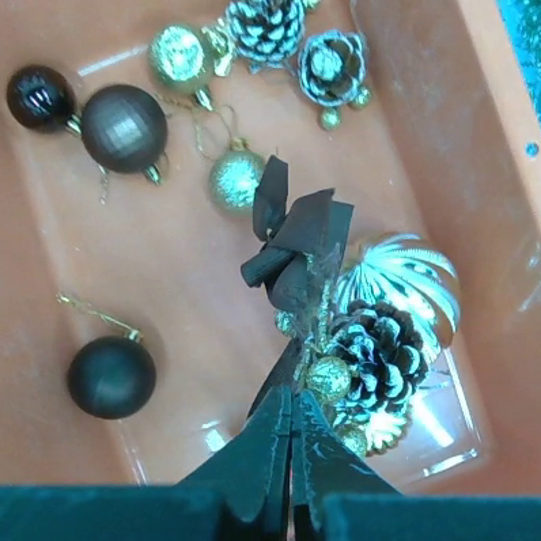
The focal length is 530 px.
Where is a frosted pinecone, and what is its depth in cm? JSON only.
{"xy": [265, 27], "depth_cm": 28.8}
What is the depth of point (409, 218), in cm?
32.1
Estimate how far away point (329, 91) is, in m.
0.30
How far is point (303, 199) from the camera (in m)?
0.22
